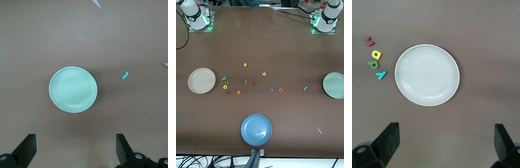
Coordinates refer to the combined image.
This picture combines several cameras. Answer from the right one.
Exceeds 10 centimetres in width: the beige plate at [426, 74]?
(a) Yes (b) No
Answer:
(a)
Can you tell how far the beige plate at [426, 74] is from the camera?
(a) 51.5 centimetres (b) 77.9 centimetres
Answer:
(a)
